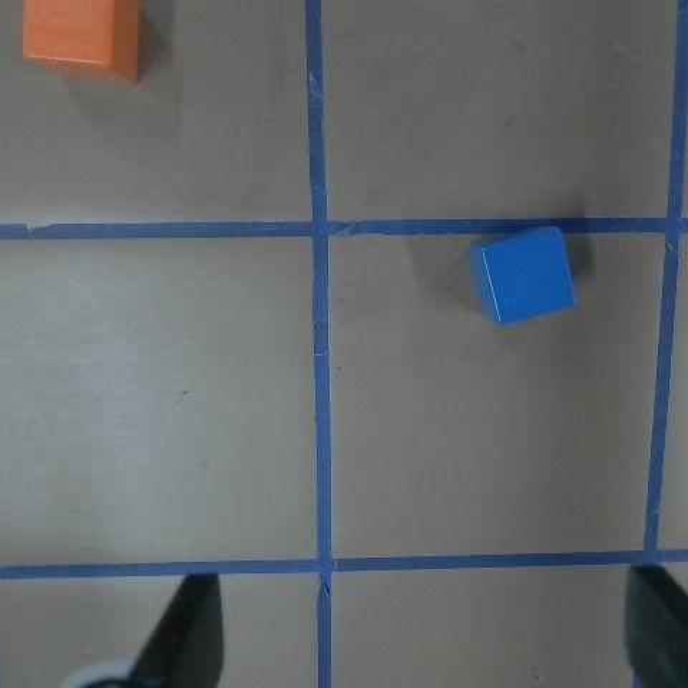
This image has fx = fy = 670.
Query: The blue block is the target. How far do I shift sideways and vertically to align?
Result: Right: 7.8 centimetres and up: 7.4 centimetres.
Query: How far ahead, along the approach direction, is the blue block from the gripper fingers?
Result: Roughly 25.1 centimetres.
